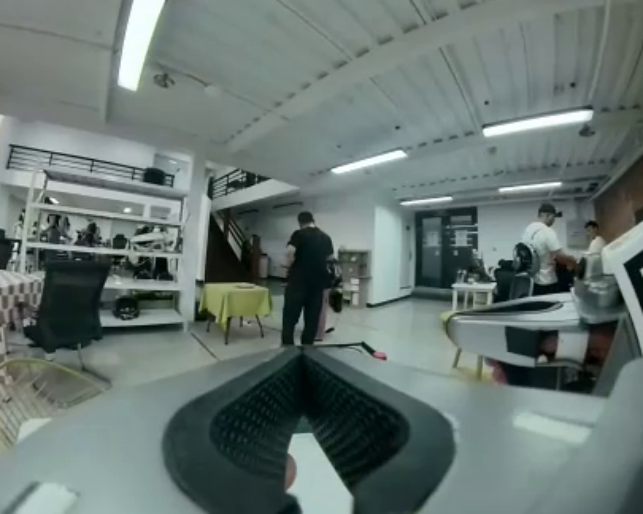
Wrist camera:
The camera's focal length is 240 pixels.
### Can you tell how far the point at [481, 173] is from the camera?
4.33 m

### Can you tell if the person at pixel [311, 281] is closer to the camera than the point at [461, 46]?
no

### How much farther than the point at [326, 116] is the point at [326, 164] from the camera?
1.62 m

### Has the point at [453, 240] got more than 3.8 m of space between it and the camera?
yes

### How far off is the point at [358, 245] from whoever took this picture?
5.64 m

